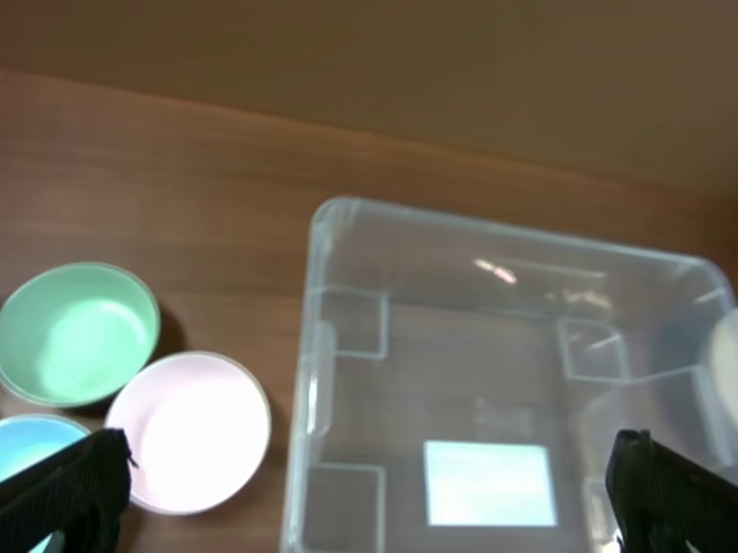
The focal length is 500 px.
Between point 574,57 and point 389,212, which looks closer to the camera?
point 389,212

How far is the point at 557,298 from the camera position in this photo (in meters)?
0.515

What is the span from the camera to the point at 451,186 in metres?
0.609

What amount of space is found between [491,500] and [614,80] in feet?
1.505

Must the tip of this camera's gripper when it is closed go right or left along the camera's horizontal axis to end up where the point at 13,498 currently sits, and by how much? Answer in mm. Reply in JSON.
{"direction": "left", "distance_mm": 48}

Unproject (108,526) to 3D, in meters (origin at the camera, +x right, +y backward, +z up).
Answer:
(-0.047, -0.088, -0.045)

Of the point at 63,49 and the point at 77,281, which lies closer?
the point at 77,281

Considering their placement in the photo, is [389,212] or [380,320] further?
[380,320]

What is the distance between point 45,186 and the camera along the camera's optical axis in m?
0.493

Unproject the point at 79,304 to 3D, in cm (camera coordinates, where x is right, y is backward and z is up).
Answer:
(-25.8, -44.2, -2.5)

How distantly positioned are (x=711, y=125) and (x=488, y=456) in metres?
0.488

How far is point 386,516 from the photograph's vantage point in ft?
1.381

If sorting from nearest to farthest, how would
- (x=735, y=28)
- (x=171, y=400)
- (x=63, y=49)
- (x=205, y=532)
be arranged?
(x=205, y=532) < (x=171, y=400) < (x=735, y=28) < (x=63, y=49)

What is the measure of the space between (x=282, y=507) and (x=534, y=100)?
1.648 ft

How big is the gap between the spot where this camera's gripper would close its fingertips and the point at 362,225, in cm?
32.8

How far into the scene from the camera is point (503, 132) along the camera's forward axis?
2.040 ft

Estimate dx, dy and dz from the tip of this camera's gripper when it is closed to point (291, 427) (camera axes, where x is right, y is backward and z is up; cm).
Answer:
(-6.8, -34.2, -9.9)

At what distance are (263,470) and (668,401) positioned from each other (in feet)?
1.268

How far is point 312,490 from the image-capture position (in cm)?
41.7

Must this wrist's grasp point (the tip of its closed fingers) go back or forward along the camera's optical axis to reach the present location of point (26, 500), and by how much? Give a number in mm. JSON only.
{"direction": "back", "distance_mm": 27}

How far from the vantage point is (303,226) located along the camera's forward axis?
0.536 meters

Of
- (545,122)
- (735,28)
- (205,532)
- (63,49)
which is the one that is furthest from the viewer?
(545,122)

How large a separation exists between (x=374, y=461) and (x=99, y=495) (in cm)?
37.9

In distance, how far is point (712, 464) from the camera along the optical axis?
420 mm

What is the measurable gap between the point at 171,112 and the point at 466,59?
334 mm

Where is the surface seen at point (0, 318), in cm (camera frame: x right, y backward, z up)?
(-28.5, -38.4, -3.3)

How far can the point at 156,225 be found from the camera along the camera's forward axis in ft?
1.638
